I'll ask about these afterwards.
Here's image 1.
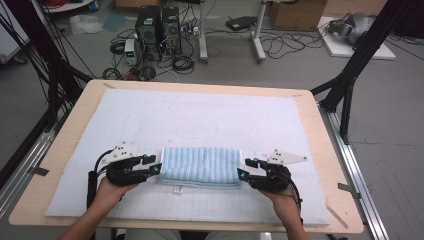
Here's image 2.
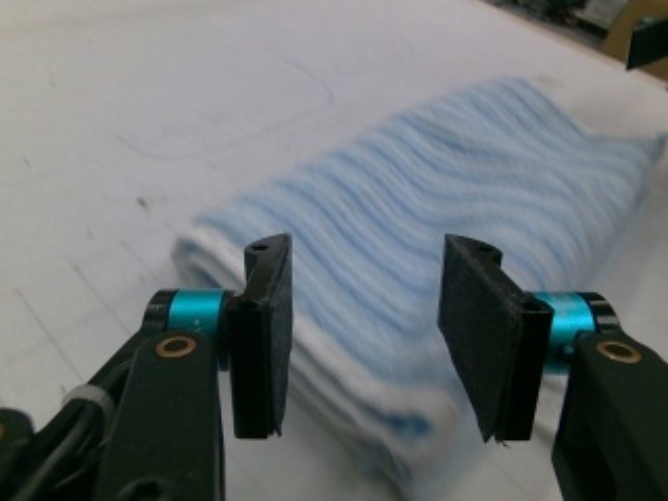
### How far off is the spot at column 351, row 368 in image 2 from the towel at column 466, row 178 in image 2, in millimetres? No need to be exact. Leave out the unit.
143

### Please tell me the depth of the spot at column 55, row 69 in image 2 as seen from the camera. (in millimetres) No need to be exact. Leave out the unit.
257

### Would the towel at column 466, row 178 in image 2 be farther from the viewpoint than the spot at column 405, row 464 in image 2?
yep

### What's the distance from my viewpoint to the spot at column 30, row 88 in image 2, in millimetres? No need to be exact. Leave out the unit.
239

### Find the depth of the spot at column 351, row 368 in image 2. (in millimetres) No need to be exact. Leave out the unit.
145

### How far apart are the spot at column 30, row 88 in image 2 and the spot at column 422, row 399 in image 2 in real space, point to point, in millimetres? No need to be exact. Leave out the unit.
253

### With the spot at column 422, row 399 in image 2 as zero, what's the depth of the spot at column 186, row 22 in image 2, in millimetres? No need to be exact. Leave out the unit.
199

